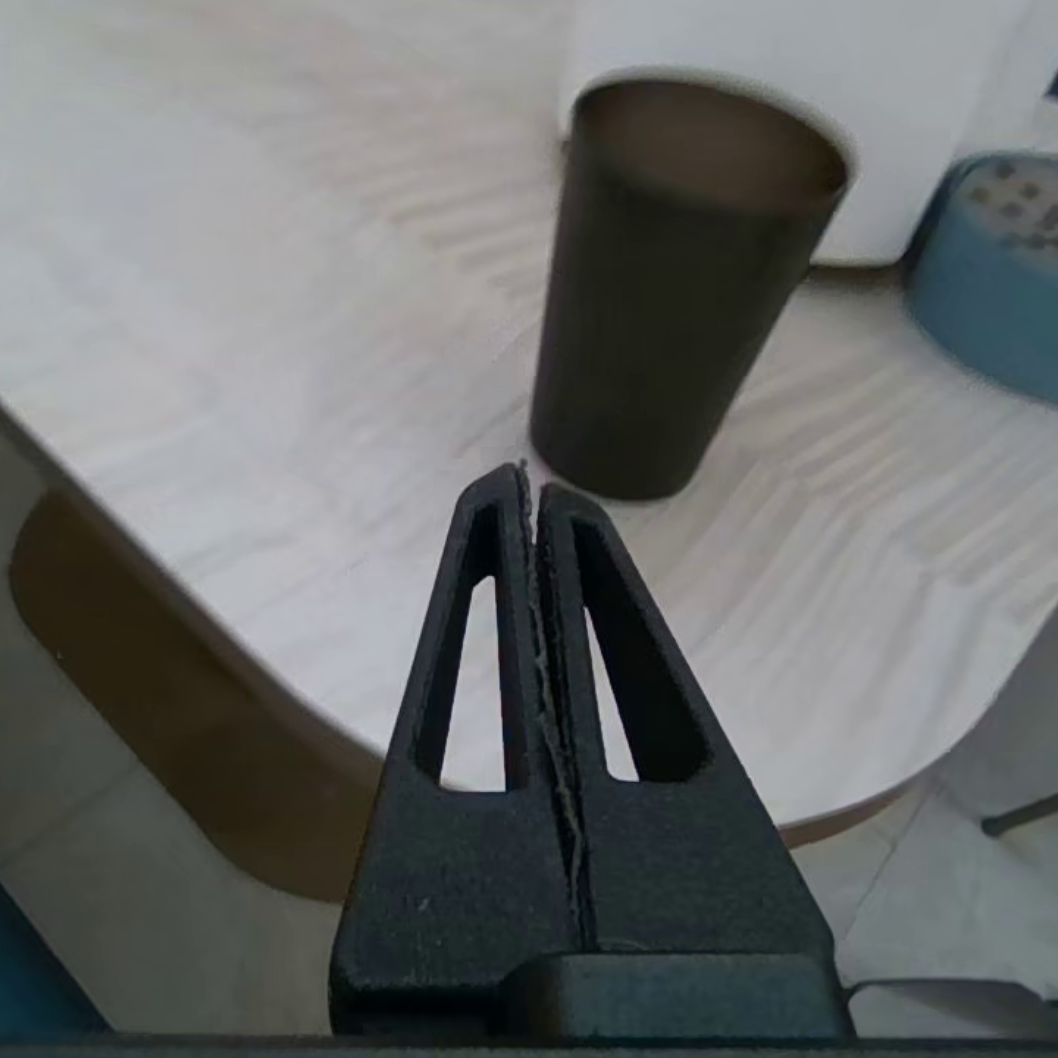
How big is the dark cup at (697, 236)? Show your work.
Actual size ~ 13.0 cm
Opposite edges: (659, 497), (719, 89)
Size in the image = sqrt((719 - 659)**2 + (497 - 89)**2) = 412 px
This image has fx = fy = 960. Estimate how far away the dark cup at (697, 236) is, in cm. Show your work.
Depth = focal length * actual size / size in the image = 960 * 13.0 / 412 = 30.3 cm
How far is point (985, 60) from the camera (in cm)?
36.7
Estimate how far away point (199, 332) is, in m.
0.39
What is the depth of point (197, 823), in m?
1.02
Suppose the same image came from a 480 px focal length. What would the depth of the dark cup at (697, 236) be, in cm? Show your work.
Depth = focal length * actual size / size in the image = 480 * 13.0 / 412 = 15.1 cm
